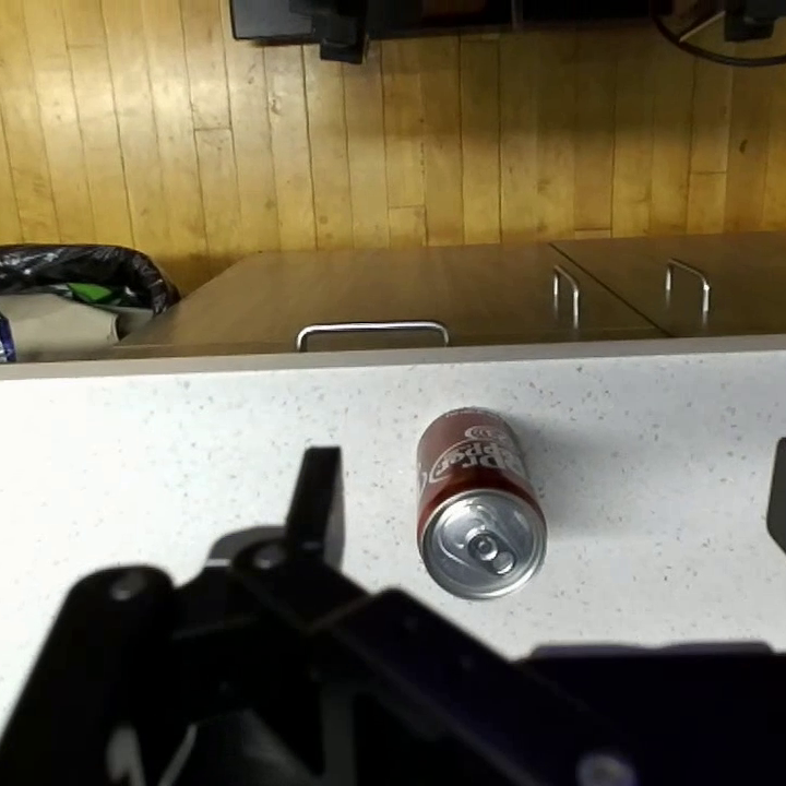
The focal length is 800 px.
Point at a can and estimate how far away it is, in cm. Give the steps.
Pixel: (480, 533)
Opposite edges: (418, 503), (538, 503)
Apparent size = 538 - 418 = 120 px
Actual size ≈ 5.1 cm
Distance = focal length · actual size / apparent size = 800 · 5.1 / 120 = 34.0 cm
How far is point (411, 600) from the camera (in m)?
0.099
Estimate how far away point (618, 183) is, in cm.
120.9
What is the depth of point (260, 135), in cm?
118.7
